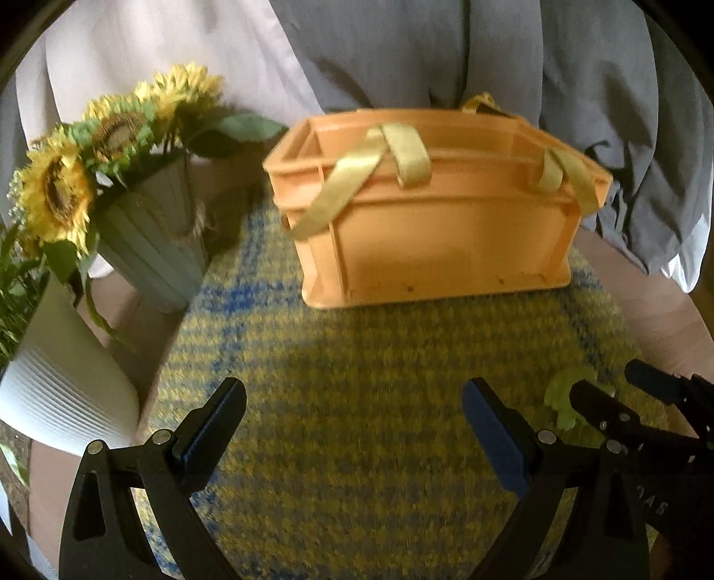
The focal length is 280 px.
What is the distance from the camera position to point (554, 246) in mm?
214

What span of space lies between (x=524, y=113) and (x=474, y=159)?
0.252 metres

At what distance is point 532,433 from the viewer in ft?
0.213

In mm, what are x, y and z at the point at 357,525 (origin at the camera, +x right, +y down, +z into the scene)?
(2, 144, 134)

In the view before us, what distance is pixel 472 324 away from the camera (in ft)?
0.753

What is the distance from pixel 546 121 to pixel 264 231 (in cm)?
49.3

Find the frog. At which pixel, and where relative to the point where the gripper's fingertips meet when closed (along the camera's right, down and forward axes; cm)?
(560,402), offset (16.2, 4.3, 2.9)

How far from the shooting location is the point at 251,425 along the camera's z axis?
187 mm

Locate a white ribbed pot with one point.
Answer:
[67,384]

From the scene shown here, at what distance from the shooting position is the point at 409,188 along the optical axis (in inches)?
6.63

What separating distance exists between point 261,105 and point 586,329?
461mm

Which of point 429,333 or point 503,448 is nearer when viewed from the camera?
point 503,448

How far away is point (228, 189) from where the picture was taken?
36.1 centimetres

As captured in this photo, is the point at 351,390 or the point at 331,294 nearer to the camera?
the point at 351,390

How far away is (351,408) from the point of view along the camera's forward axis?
19.2cm

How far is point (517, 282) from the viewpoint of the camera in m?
0.240

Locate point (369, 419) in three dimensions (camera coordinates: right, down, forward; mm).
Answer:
(11, 84, 186)

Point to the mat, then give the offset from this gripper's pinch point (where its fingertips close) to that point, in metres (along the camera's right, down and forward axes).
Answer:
(357, 357), offset (0.003, 0.009, 0.090)

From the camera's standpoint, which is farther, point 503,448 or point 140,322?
point 140,322

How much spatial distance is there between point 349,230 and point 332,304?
0.236 feet
